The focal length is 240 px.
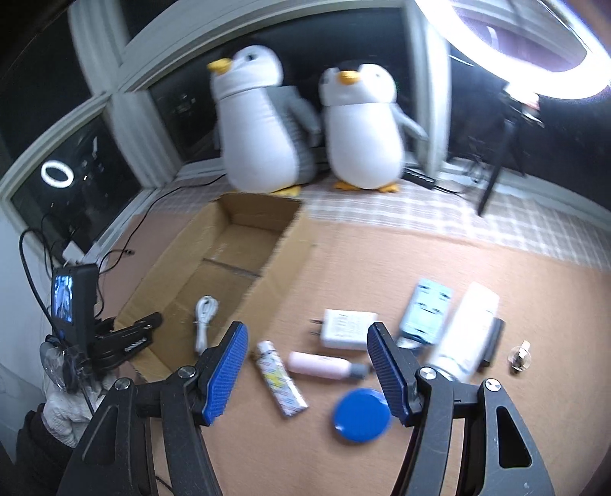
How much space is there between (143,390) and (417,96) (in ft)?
1.498

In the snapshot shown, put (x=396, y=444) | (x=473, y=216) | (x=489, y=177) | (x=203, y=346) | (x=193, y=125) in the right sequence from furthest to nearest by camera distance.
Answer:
(x=193, y=125) > (x=473, y=216) > (x=489, y=177) > (x=203, y=346) > (x=396, y=444)

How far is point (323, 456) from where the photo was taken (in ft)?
0.525

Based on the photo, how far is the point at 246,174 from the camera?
0.374 metres

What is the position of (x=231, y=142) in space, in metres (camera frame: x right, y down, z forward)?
(-0.128, -0.209, 0.348)

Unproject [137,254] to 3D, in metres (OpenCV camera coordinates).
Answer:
(-0.367, -0.024, 0.416)

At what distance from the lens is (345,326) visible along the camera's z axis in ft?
0.704

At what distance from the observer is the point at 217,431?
7.40 inches

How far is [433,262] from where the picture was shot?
25.9 cm

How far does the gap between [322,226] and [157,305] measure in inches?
10.46

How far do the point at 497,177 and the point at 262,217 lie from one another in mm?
363

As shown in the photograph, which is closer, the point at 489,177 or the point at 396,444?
the point at 396,444

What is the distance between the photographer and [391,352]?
0.085 metres

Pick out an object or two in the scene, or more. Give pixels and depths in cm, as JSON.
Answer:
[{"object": "pink tube", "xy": [324, 365], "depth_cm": 19.9}]

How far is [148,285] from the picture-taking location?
26.8 cm

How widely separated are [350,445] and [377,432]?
0.095ft

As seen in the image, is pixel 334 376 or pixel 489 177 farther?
pixel 489 177

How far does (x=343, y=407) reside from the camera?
6.95 inches
